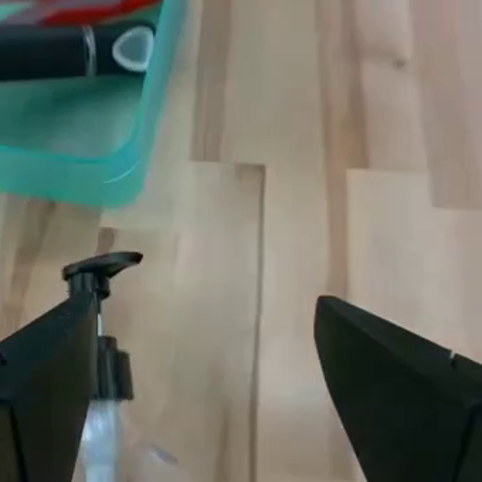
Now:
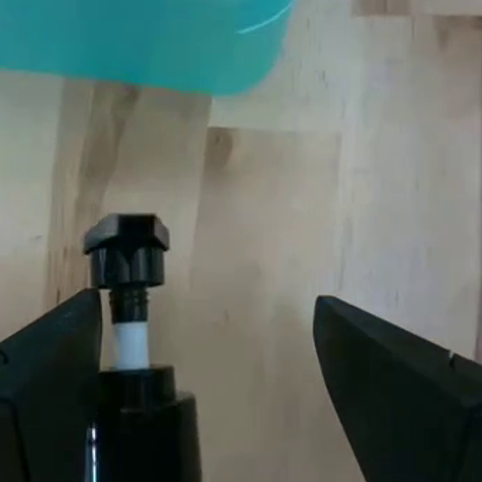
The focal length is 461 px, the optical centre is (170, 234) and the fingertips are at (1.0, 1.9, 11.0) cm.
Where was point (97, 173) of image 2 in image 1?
[26, 256]
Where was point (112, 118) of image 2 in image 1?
[39, 220]
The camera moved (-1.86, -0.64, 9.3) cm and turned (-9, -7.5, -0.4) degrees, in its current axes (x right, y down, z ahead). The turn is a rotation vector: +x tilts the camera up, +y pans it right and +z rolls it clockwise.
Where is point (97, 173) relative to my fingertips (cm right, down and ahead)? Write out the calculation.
Match in image 1: (26, 256)
Lens distortion: small, but the shift is too small to rely on once the turn is undone
Depth by eye ≈ 16.4 cm
Right of the camera = (x - centre x) · depth / focal length = (97 - 170) · 16.4 / 461 = -2.6 cm
Down from the camera = (y - centre y) · depth / focal length = (173 - 234) · 16.4 / 461 = -2.2 cm
From the fingertips = (right, down, depth) - fingertips = (-2.6, -2.2, 16.4) - (1.0, 1.9, 11.0) = (-3.6, -4.1, 5.4) cm
Between the fingers? no
